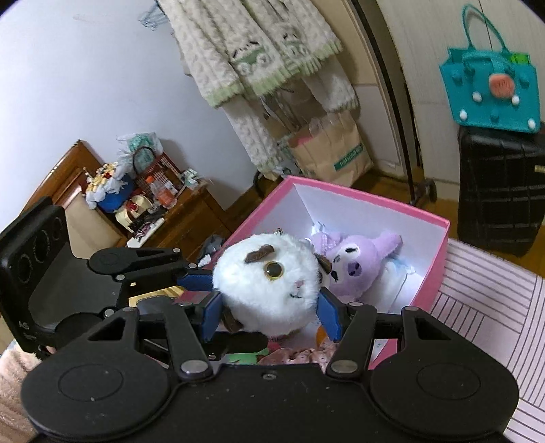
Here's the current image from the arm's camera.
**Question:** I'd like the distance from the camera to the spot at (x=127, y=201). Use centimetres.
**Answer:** 108.1 cm.

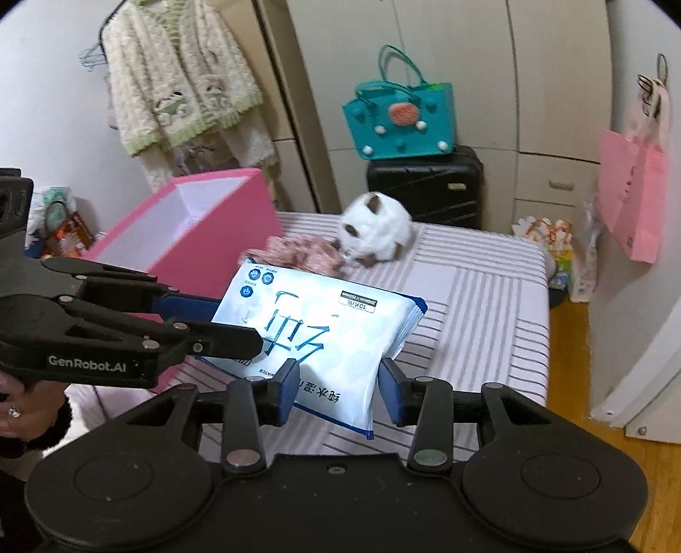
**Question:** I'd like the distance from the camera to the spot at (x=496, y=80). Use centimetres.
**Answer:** 72.3 cm.

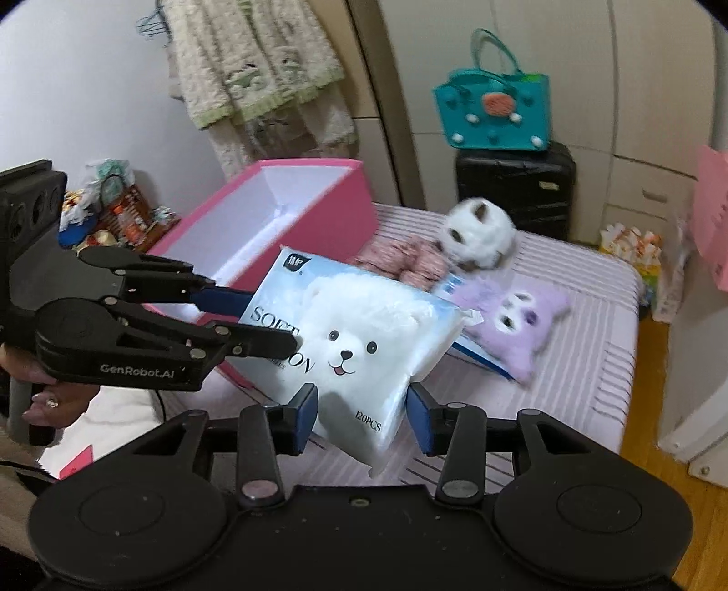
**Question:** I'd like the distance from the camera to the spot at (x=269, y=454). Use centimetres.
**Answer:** 7.1 cm.

